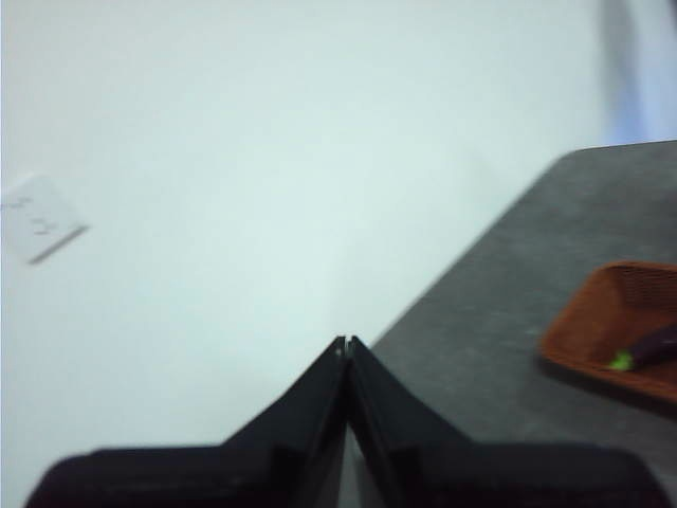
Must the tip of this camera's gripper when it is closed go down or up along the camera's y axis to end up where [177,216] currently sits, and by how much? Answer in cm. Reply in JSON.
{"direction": "up", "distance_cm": 8.4}

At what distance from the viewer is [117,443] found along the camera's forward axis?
0.713m

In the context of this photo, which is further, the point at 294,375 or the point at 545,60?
the point at 545,60

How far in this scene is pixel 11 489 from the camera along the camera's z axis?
64.7cm

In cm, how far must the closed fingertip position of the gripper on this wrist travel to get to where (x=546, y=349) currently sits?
55.8

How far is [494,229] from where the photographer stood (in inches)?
41.37

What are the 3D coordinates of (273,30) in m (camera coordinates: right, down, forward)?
(-0.114, -0.351, 0.753)

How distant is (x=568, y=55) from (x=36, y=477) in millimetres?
1303

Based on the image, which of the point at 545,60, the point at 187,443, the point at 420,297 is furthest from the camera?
the point at 545,60

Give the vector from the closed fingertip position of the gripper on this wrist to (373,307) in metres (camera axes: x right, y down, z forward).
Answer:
(0.053, 0.075, 0.798)

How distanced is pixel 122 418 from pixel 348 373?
2.353ft

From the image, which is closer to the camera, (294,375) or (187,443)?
(187,443)

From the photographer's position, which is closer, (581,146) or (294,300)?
(294,300)

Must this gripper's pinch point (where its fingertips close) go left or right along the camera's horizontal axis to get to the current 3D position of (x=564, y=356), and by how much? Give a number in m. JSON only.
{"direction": "right", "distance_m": 0.268}

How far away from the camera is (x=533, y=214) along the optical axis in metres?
1.020

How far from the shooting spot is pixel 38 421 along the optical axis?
0.654 metres

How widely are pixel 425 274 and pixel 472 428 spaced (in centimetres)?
39.1

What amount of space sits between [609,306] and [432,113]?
48.2 centimetres

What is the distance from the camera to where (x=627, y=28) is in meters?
1.239

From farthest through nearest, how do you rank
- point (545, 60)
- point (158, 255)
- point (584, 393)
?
1. point (545, 60)
2. point (158, 255)
3. point (584, 393)

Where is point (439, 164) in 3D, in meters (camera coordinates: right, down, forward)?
(0.188, -0.182, 0.968)

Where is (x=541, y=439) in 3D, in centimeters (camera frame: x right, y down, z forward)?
(23.5, 22.4, 58.4)

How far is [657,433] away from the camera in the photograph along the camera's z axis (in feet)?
1.694

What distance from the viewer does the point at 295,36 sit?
77.3 cm

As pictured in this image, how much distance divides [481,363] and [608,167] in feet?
1.867

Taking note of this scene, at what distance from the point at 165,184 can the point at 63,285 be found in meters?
0.191

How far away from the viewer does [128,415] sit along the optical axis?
28.18 inches
